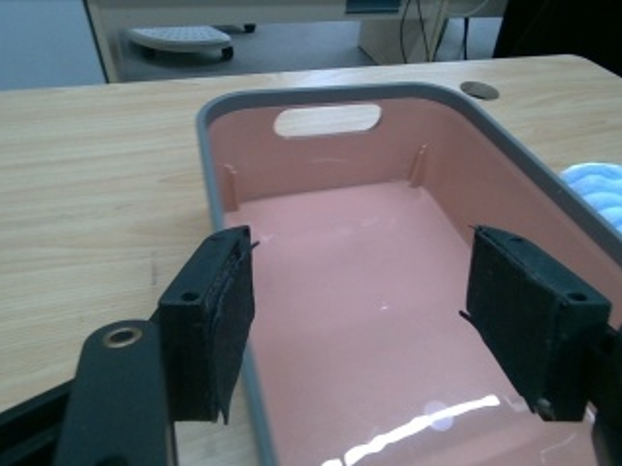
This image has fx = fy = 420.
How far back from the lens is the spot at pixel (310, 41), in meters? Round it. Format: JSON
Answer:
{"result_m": 2.08}
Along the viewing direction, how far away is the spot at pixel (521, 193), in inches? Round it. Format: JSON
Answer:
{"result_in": 10}
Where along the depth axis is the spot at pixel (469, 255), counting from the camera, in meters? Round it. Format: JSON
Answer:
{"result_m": 0.31}
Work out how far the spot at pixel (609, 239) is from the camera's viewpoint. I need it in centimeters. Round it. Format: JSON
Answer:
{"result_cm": 21}
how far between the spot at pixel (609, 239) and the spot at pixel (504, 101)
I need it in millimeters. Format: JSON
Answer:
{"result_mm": 347}
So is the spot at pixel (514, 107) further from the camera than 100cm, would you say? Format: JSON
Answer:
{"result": false}
